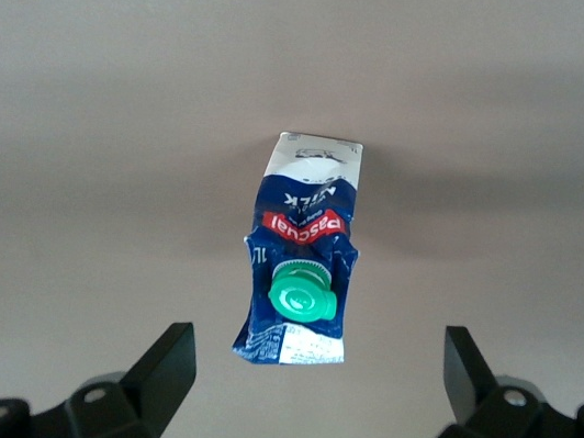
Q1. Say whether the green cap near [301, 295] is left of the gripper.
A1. yep

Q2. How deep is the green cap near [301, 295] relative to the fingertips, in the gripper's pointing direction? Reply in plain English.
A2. About 4.8 centimeters, forward only.

